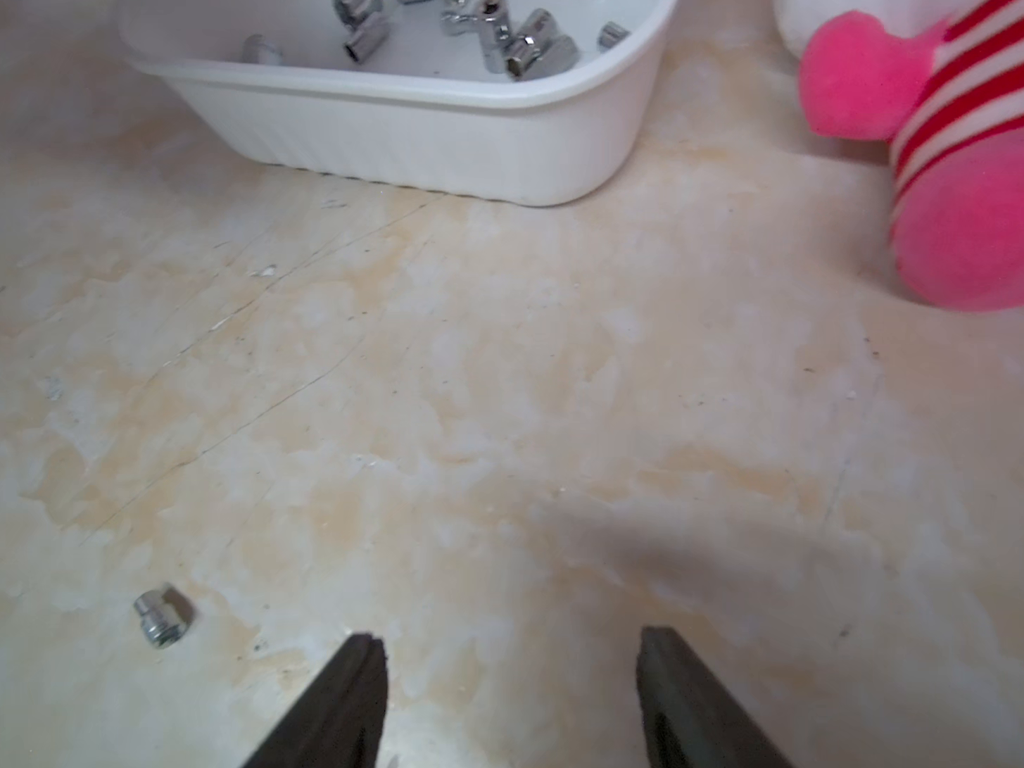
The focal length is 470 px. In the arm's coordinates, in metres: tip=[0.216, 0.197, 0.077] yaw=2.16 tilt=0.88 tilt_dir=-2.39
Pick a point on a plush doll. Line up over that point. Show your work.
Plush doll: at (1019, 105)
Going straight down, the gripper lands at: (544, 649)
Gap right in the picture ~ 0.139 m
Gap up in the picture ~ 0.131 m
Picture right, in the arm's axes = (cos(yaw), sin(yaw)) = (cos(2.16), sin(2.16)) = (-0.556, 0.831)
Picture up, in the arm's axes = (-sin(yaw), cos(yaw)) = (-0.831, -0.556)
Move = gap right * picture right + gap up * picture up = 0.139 * (-0.556, 0.831) + 0.131 * (-0.831, -0.556) = (-0.186, 0.043) m
Goal = tip + move = (0.216, 0.197) + (-0.186, 0.043) = (0.030, 0.240) m
Length of the move = sqrt((-0.186)**2 + 0.043**2) = 0.191 m
Already lined up (within 0.02 m)? 0.191 >= 0.02, so no
